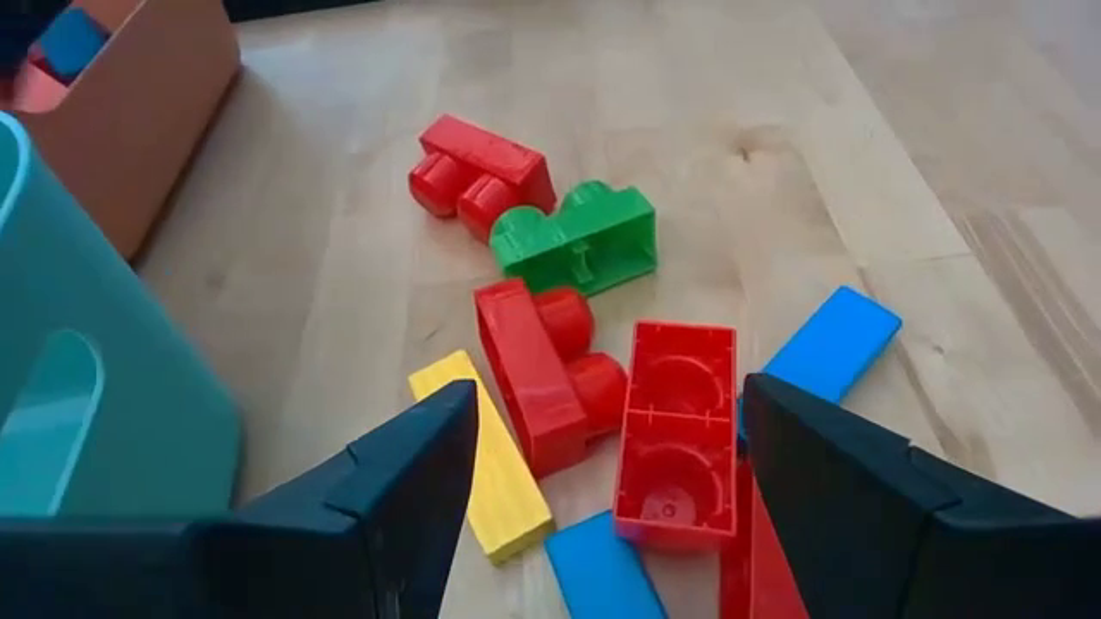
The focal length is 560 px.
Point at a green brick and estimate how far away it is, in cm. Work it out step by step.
Location: (582, 248)
Endpoints: (505, 269), (655, 213)
Apparent size = sqrt((655 - 505)^2 + (269 - 213)^2) = 160 px
Physical size: about 6.2 cm
Depth = focal length * physical size / apparent size = 560 * 6.2 / 160 = 21.7 cm
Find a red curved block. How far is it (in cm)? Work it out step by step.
Location: (675, 487)
Endpoints: (675, 324), (675, 549)
Apparent size = 549 - 324 = 225 px
Physical size: about 6.6 cm
Depth = focal length * physical size / apparent size = 560 * 6.6 / 225 = 16.4 cm
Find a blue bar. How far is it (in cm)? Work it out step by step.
Location: (823, 360)
Endpoints: (806, 323), (864, 372)
Apparent size = sqrt((864 - 806)^2 + (372 - 323)^2) = 76 px
Physical size: about 2.4 cm
Depth = focal length * physical size / apparent size = 560 * 2.4 / 76 = 17.7 cm
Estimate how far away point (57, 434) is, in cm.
21.7
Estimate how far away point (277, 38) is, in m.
0.40
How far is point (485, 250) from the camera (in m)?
0.26
